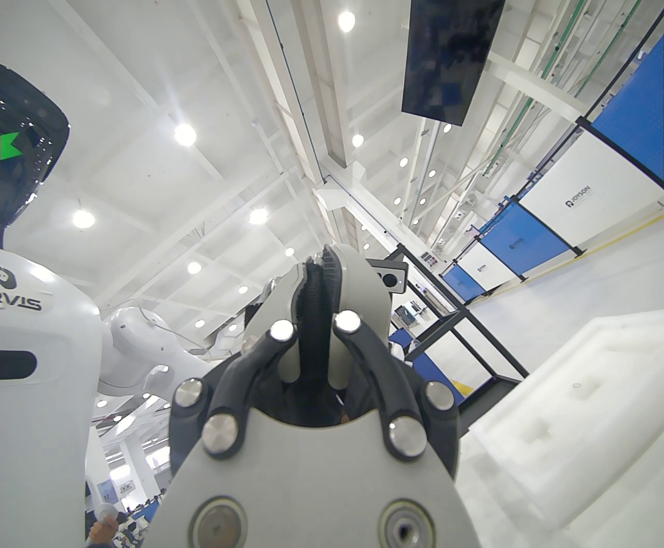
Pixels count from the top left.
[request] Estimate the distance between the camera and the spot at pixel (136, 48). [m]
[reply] 2.55 m.
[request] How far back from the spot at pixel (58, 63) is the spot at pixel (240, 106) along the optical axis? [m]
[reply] 1.40 m.
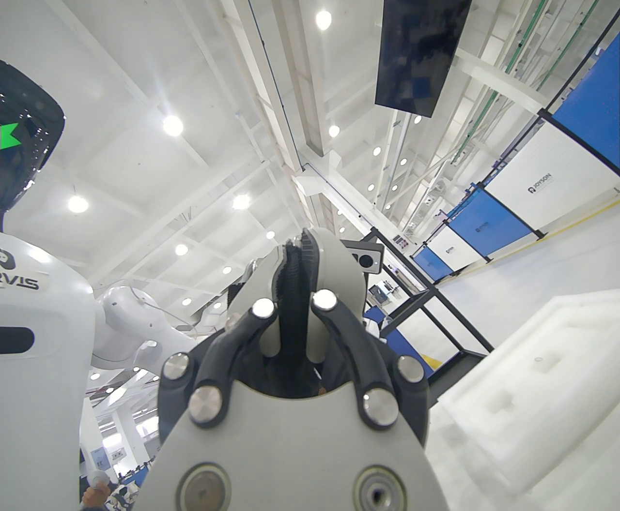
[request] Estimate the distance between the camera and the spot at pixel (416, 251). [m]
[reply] 5.29 m.
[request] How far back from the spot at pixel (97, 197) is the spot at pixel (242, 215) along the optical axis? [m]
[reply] 2.08 m.
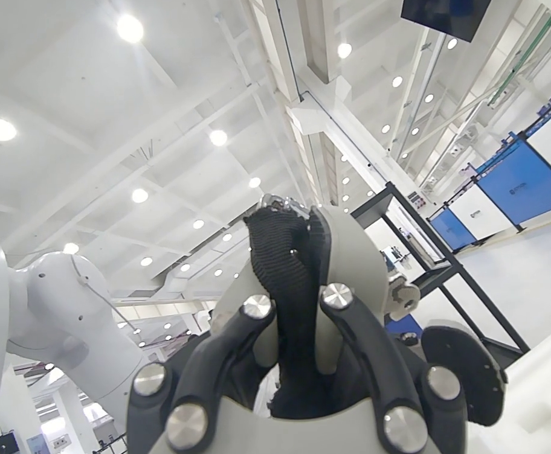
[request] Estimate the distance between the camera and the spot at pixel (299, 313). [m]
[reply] 0.10 m.
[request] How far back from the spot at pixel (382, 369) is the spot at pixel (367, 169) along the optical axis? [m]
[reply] 4.46 m.
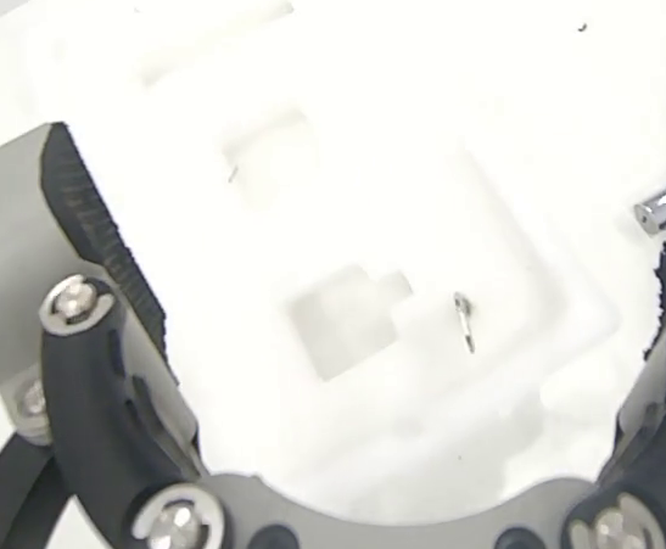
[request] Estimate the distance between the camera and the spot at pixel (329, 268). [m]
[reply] 0.30 m.
